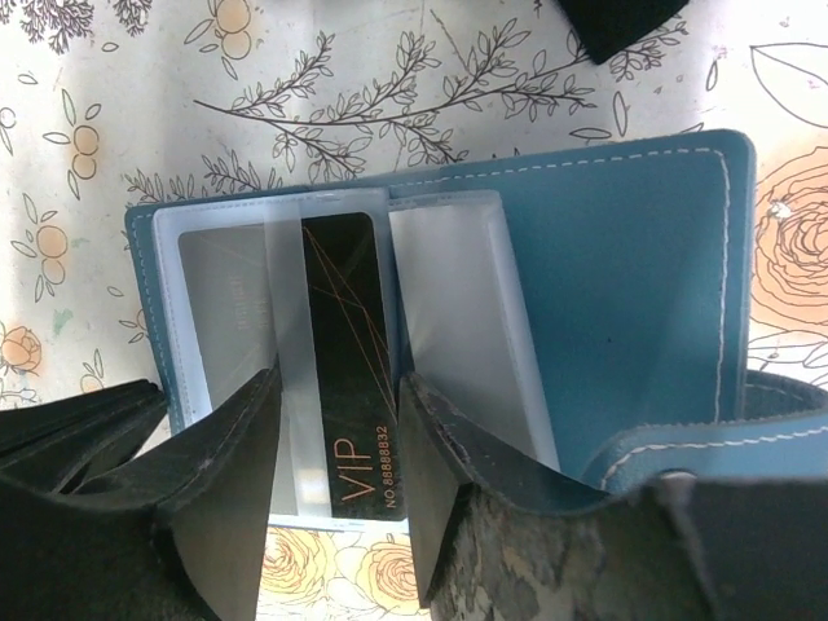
So how far away from us is the teal-blue card holder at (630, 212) in this picture? 11.1 centimetres.
In which direction and by how much should the end effector translate sideways to align with the teal-blue card holder? Right: 5.9 centimetres.
